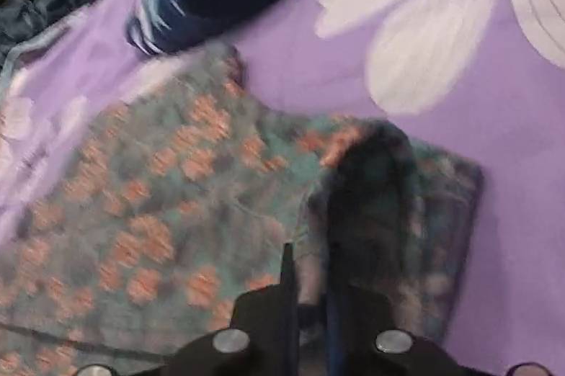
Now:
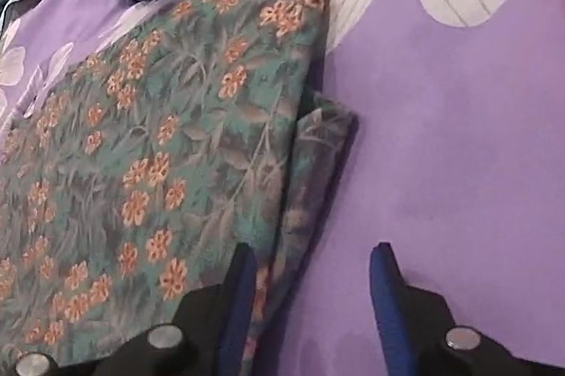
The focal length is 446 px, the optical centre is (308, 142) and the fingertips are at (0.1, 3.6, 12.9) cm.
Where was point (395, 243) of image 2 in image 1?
[549, 297]
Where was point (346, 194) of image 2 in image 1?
[483, 252]
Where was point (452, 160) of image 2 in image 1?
out of view
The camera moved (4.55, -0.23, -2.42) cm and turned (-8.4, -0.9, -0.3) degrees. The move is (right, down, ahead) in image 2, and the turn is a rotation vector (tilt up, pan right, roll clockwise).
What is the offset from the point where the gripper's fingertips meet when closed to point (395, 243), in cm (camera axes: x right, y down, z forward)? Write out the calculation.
Match in image 1: (549, 297)
Lens distortion: too large to triangulate
Depth ≈ 13.7 cm
Right of the camera = (x - centre x) * depth / focal length = (395 - 308) * 13.7 / 446 = 2.7 cm
Down from the camera = (y - centre y) * depth / focal length = (243 - 142) * 13.7 / 446 = 3.1 cm
From the fingertips = (right, down, depth) - fingertips = (2.7, 3.1, 13.7) - (0.1, 3.6, 12.9) = (2.6, -0.5, 0.8) cm
If I closed now, would that point be between the fingertips? maybe
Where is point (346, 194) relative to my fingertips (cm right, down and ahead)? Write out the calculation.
Match in image 1: (483, 252)
Lens distortion: too large to triangulate
Depth ≈ 15.6 cm
Right of the camera = (x - centre x) * depth / focal length = (346 - 308) * 15.6 / 446 = 1.3 cm
Down from the camera = (y - centre y) * depth / focal length = (194 - 142) * 15.6 / 446 = 1.8 cm
From the fingertips = (right, down, depth) - fingertips = (1.3, 1.8, 15.6) - (0.1, 3.6, 12.9) = (1.2, -1.8, 2.7) cm
If I closed now, would that point be between the fingertips? no
